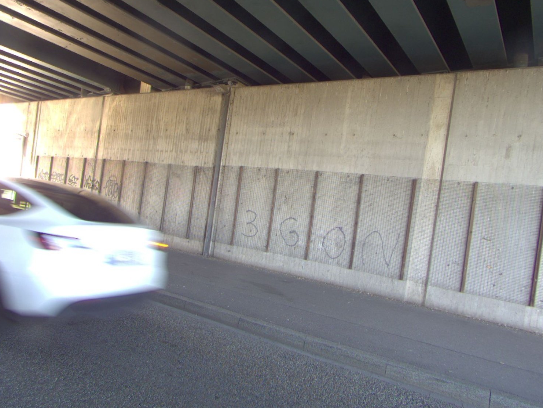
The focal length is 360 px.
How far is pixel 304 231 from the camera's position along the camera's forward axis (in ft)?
28.0

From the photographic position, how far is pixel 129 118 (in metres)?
11.9

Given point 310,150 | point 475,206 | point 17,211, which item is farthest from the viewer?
point 310,150

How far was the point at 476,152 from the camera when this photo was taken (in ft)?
23.1

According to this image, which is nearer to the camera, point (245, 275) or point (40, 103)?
point (245, 275)

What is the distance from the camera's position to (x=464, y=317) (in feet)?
22.4

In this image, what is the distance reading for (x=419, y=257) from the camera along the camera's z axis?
24.2ft

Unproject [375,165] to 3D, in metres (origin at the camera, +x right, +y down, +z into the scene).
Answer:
(2.23, -0.78, 7.91)

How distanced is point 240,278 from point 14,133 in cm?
1388

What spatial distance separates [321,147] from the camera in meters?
8.52

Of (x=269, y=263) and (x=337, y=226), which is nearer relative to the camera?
(x=337, y=226)

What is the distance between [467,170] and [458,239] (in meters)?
1.28

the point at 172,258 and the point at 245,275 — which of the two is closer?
the point at 172,258

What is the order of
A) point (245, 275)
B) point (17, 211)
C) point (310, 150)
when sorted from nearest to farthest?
point (17, 211) < point (245, 275) < point (310, 150)

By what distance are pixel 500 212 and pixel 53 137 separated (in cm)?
1481

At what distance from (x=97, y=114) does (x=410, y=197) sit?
1080 cm

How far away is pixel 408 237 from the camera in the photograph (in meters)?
7.39

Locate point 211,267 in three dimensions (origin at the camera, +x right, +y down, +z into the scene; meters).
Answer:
(-1.38, 1.41, 8.22)

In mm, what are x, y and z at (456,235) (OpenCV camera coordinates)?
(3512, 587, 7039)

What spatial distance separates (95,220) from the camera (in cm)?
359

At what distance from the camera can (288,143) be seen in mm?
8942

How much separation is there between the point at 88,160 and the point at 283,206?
8.00 metres

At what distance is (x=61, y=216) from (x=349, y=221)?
595cm
